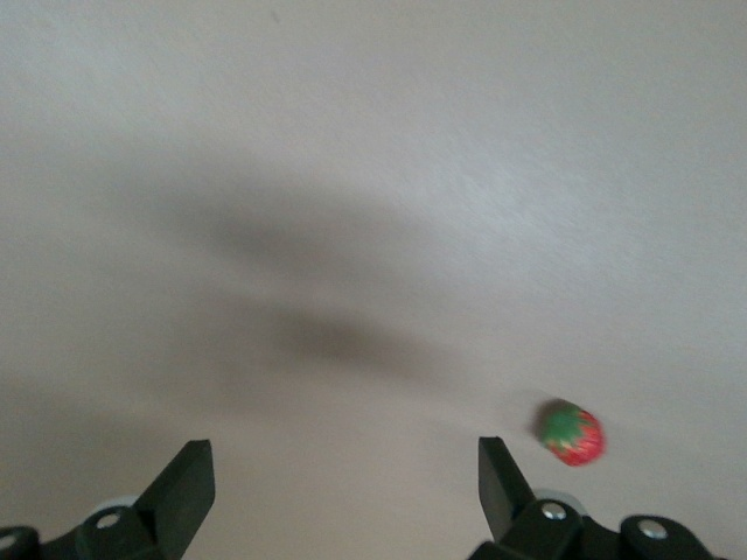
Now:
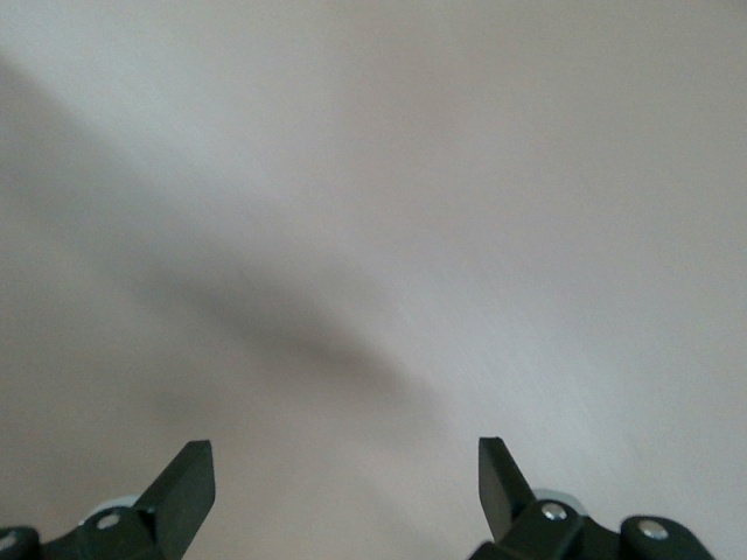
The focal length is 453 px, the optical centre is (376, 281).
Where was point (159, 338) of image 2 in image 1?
out of view
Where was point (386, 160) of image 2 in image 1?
out of view
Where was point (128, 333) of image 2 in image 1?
out of view
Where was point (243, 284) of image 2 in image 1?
out of view
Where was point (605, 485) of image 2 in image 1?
[218, 32]
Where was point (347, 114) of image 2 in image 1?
out of view
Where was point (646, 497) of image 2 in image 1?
[263, 30]
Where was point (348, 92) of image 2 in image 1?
out of view
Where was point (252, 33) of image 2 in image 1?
out of view
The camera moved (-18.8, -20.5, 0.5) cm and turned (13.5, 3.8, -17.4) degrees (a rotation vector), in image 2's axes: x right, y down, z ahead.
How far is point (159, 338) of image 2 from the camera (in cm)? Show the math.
Same point in image 1: out of view, so can't triangulate
Depth ≈ 24.5 cm
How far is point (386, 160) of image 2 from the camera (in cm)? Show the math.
Same point in image 1: out of view, so can't triangulate
Depth ≈ 25.5 cm
